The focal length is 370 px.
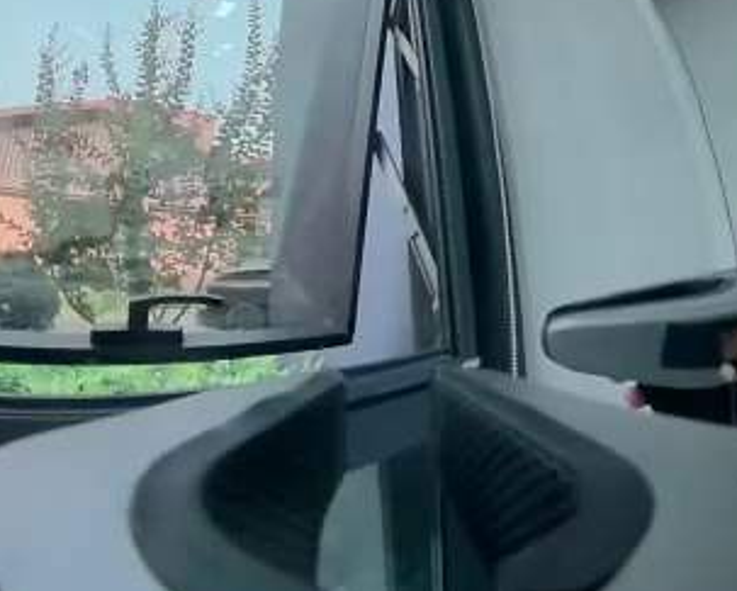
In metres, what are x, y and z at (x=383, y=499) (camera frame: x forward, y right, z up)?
(0.649, 0.023, -0.366)

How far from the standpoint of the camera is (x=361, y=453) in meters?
0.366

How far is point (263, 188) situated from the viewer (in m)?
0.505

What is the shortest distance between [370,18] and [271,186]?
34.2 cm

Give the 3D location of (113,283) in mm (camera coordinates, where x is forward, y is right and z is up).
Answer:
(423, -323, 1)

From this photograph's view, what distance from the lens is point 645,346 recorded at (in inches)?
5.18

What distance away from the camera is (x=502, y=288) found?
0.432 meters

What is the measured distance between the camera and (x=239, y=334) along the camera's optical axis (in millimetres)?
535

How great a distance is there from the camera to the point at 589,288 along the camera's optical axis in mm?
376

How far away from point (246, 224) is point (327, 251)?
13.7 centimetres

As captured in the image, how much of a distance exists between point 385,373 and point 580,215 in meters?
0.275

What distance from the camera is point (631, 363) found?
0.139 m

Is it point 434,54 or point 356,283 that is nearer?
point 434,54

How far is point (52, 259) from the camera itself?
37.4 centimetres

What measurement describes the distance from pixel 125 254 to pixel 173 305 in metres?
0.093

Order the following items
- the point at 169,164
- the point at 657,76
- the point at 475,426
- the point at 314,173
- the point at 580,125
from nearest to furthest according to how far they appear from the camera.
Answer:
the point at 475,426
the point at 657,76
the point at 580,125
the point at 169,164
the point at 314,173

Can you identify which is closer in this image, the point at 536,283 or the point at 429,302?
the point at 536,283

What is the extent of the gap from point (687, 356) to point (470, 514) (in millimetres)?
101

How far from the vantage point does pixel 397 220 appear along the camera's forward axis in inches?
21.63

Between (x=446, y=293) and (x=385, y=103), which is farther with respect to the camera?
(x=385, y=103)

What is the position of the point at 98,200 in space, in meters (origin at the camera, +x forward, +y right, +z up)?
(0.388, -0.336, 0.099)

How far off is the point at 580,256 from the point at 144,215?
53.2cm

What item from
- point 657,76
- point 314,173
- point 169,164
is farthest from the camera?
point 314,173
